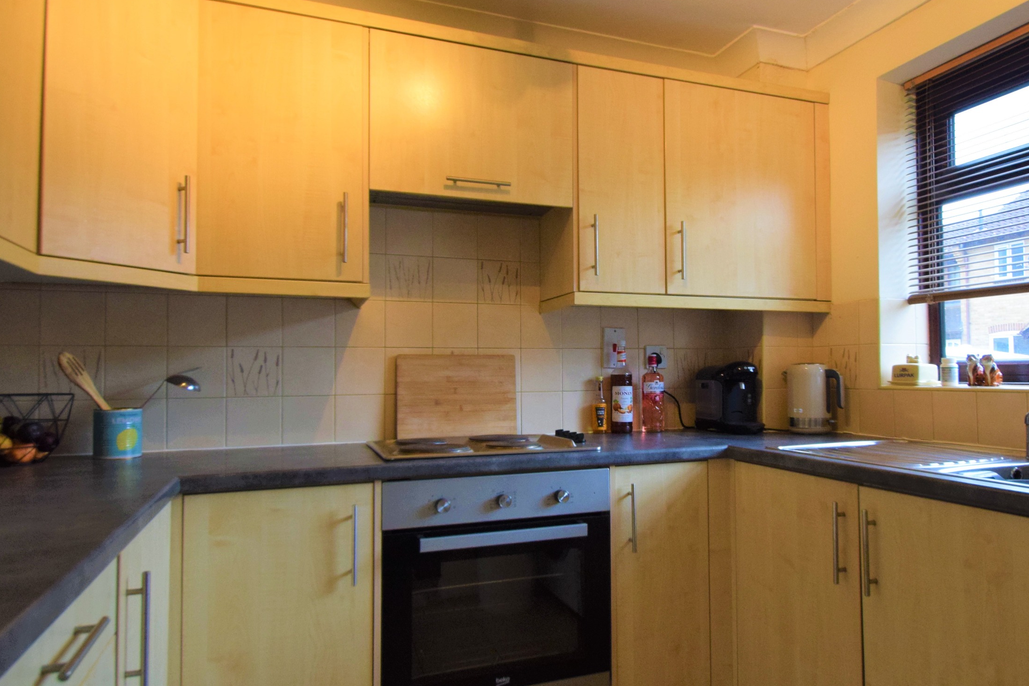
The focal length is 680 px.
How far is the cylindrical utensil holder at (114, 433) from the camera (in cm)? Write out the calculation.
Opposite edges: (117, 409), (117, 458)
Physical size ≈ 13.7 cm
Size in the image = 458 - 409 = 49 px
Depth = focal length · physical size / size in the image = 680 · 13.7 / 49 = 190.1 cm
